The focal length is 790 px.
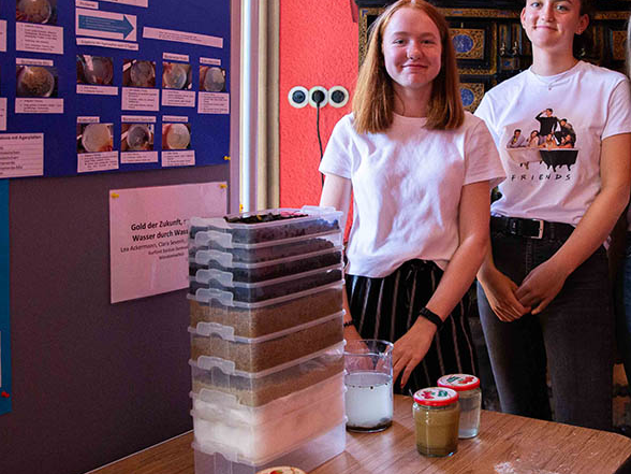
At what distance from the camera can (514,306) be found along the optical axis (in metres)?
2.01

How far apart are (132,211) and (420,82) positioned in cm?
70

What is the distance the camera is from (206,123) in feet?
4.61

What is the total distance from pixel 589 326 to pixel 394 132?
29.9 inches

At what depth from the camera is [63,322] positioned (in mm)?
1193

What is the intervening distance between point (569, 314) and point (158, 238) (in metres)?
1.17

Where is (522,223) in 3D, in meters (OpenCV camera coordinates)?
(0.54, -0.04, 2.04)

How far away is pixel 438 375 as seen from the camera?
66.8 inches

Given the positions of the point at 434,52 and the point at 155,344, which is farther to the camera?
the point at 434,52

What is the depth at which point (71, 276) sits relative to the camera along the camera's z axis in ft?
3.93

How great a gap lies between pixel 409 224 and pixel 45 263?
80 cm

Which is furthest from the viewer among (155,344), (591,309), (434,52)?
(591,309)

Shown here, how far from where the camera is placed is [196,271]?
47.0 inches

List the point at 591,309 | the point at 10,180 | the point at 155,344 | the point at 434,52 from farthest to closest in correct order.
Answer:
the point at 591,309
the point at 434,52
the point at 155,344
the point at 10,180

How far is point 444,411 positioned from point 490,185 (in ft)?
2.12

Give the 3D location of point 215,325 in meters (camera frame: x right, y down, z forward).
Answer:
(-0.15, 0.13, 1.16)

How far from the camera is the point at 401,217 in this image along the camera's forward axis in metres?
1.70

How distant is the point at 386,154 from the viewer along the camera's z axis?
171 centimetres

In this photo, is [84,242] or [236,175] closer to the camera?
[84,242]

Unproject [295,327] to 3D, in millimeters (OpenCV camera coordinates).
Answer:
(-30, 135, 1180)

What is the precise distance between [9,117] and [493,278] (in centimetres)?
129

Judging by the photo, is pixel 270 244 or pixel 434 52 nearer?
pixel 270 244

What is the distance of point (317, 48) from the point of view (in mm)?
3612
